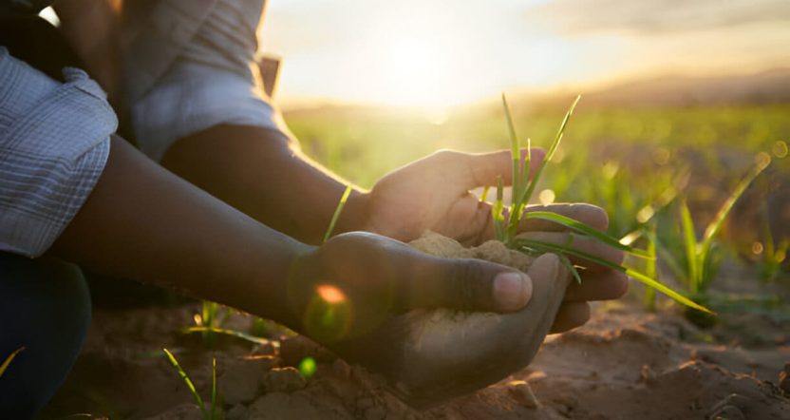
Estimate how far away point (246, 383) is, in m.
0.538
